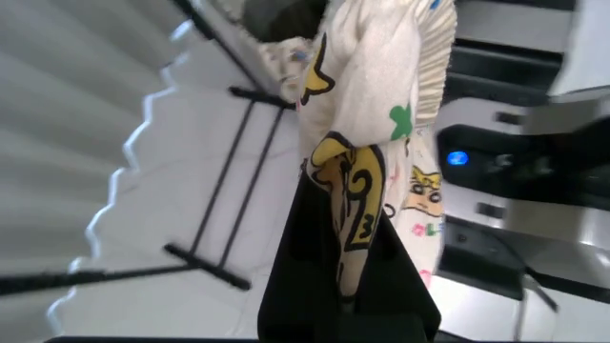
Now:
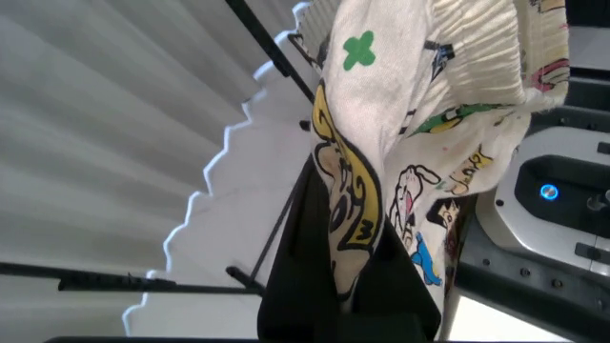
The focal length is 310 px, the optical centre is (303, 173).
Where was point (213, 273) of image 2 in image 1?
[150, 253]
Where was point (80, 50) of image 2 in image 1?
out of view
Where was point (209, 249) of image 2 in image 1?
[141, 228]
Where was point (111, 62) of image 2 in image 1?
out of view
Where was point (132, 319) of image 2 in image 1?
[62, 313]
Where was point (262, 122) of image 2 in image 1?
[186, 88]
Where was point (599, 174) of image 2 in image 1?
[496, 140]
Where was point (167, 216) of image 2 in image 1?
[89, 199]
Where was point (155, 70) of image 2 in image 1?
[45, 29]
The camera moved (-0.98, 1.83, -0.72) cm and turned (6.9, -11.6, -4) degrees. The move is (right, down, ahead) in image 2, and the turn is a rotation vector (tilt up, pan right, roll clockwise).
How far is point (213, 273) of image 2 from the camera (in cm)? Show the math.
In image 1: (150, 253)
Lens distortion: small
Without the rotation = (150, 253) rotated by (-6.9, 11.6, 4) degrees = (212, 278)
Parallax in y = 278 − 273 = 5 px, too small to triangulate
Depth by eye ≈ 137.0 cm
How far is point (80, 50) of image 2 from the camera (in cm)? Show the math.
In image 1: out of view, so can't triangulate
Depth by eye ≈ 100.1 cm
